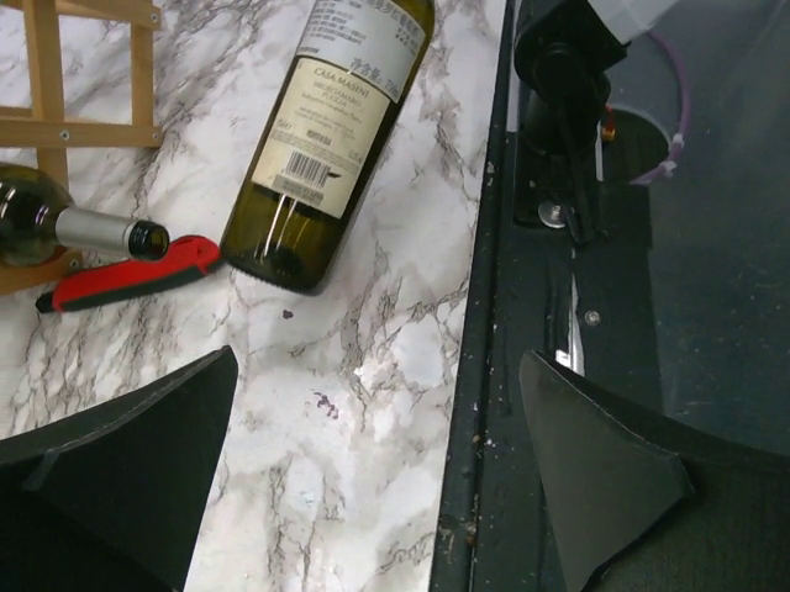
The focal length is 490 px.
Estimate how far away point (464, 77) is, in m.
0.51
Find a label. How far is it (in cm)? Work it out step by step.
Pixel: (327, 120)
Edge pixels: (294, 197), (347, 72)
Apparent span = √((347 − 294)² + (197 − 72)²) = 136 px
Physical span ≈ 7.7 cm
Depth = focal length × physical span / apparent span = 490 × 7.7 / 136 = 27.7 cm
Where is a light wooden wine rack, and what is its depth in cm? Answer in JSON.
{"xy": [42, 128], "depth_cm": 35.5}
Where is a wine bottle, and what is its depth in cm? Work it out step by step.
Pixel: (361, 49)
Edge pixels: (272, 109), (380, 154)
Apparent span = √((380 − 272)² + (154 − 109)²) = 117 px
Physical span ≈ 6.9 cm
Depth = focal length × physical span / apparent span = 490 × 6.9 / 117 = 28.9 cm
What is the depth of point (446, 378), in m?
0.36
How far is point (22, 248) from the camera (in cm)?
33.3
